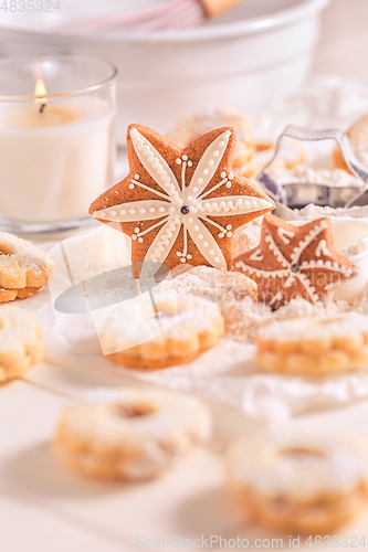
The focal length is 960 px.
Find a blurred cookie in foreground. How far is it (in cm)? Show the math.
Pixel: (132, 433)
Edge pixels: (53, 446), (210, 421)
Span in pixels = √((210 − 53)² + (446 − 421)²) = 159 px
Real span ≈ 5.2 cm
Distance = focal length × real span ÷ span in pixels = 960 × 5.2 ÷ 159 = 31.4 cm
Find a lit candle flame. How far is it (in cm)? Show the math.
Pixel: (40, 94)
Edge pixels: (39, 78), (41, 112)
Span in pixels = √((41 − 39)² + (112 − 78)²) = 34 px
Real span ≈ 1.6 cm
Distance = focal length × real span ÷ span in pixels = 960 × 1.6 ÷ 34 = 45.2 cm
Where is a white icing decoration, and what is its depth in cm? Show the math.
Pixel: (181, 199)
Edge pixels: (95, 212), (270, 208)
Span in pixels = √((270 − 95)² + (212 − 208)²) = 175 px
Real span ≈ 7.4 cm
Distance = focal length × real span ÷ span in pixels = 960 × 7.4 ÷ 175 = 40.6 cm
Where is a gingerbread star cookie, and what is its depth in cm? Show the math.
Pixel: (180, 200)
Edge pixels: (101, 195), (273, 204)
Span in pixels = √((273 − 101)² + (204 − 195)²) = 172 px
Real span ≈ 7.3 cm
Distance = focal length × real span ÷ span in pixels = 960 × 7.3 ÷ 172 = 40.7 cm
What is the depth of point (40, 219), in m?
0.478
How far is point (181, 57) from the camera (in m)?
0.551
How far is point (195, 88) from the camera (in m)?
0.570
